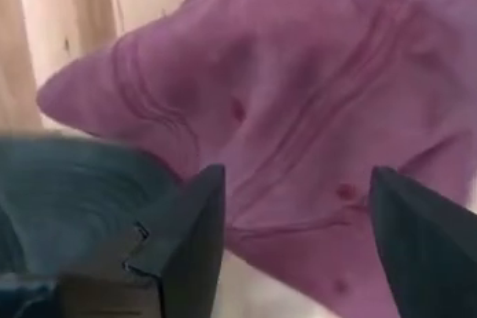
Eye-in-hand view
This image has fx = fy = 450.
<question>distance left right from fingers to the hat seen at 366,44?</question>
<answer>right 0.026 metres</answer>
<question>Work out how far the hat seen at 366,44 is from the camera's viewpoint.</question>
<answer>0.149 metres</answer>
